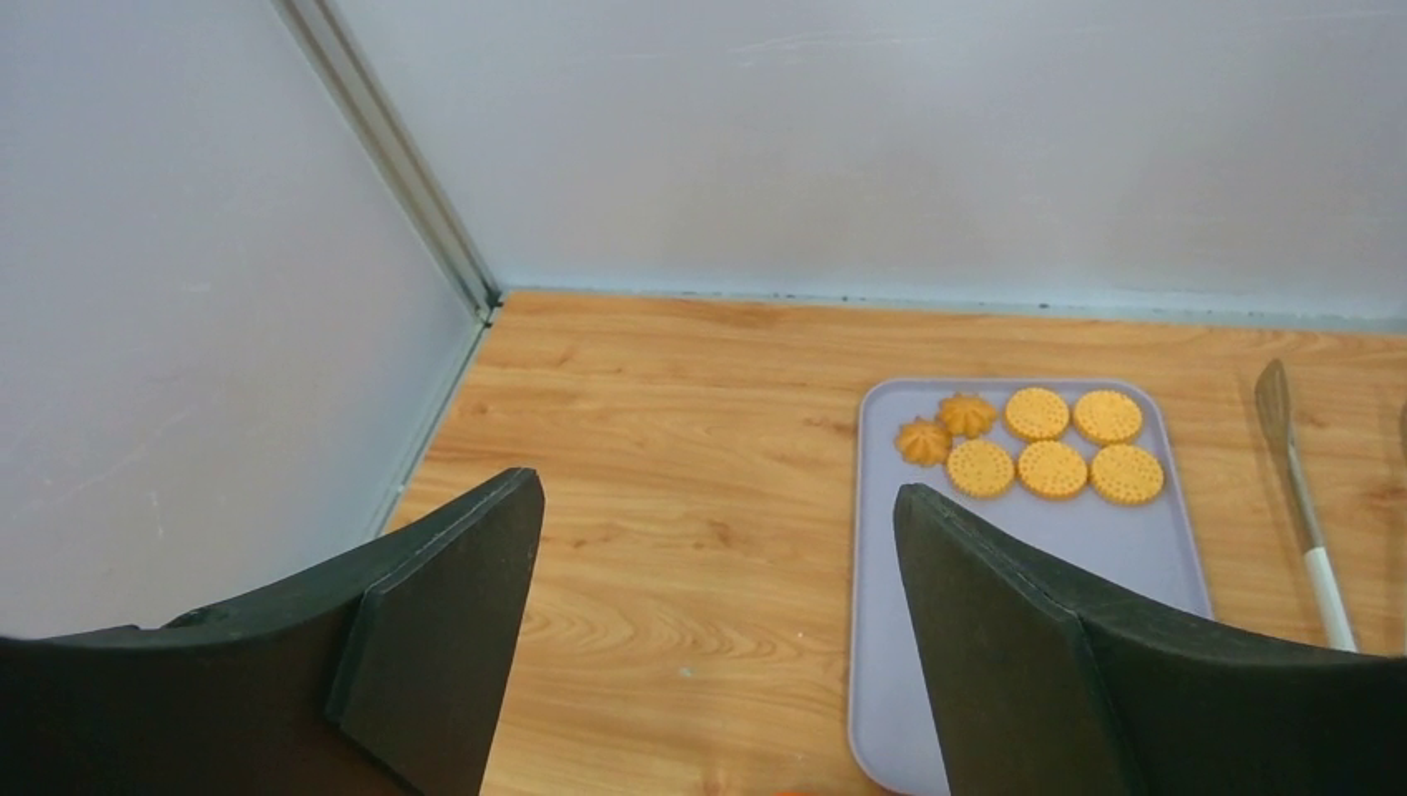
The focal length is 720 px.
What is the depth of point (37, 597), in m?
0.414
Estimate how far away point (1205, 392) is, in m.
0.546
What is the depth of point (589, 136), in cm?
59.7
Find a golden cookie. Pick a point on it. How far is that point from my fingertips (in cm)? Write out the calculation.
Where the fingertips would meet: at (712, 494), depth ≈ 14.9 cm
Golden cookie: at (1125, 471), depth ≈ 50.7 cm
Ahead = object depth - fingertip depth = 50.7 - 14.9 = 35.8 cm
Right of the fingertips ≈ 29.2 cm
Down from the fingertips ≈ 2.9 cm
Total distance = √(ahead² + right² + down²) = √(35.8² + 29.2² + 2.9²) = 46.3 cm
